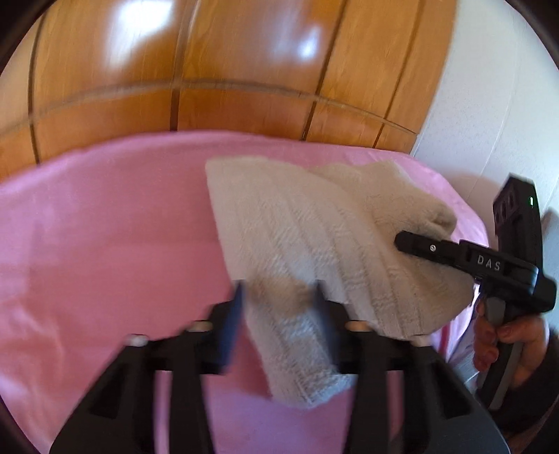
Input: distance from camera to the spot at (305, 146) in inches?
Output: 20.7 inches.
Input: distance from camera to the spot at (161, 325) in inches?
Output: 6.1 inches.
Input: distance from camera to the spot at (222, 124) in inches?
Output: 19.0 inches.
